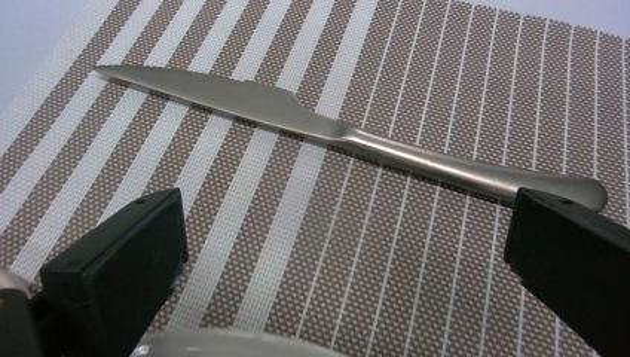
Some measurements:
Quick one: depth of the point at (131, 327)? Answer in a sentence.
Measured from the camera, the point at (131, 327) is 65 millimetres away.
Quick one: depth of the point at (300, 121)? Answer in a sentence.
Measured from the camera, the point at (300, 121) is 146 millimetres away.
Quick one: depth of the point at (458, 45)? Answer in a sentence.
Measured from the camera, the point at (458, 45) is 166 millimetres away.
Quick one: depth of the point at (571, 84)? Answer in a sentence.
Measured from the camera, the point at (571, 84) is 158 millimetres away.
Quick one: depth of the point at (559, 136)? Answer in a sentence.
Measured from the camera, the point at (559, 136) is 147 millimetres away.
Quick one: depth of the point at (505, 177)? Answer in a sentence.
Measured from the camera, the point at (505, 177) is 135 millimetres away.
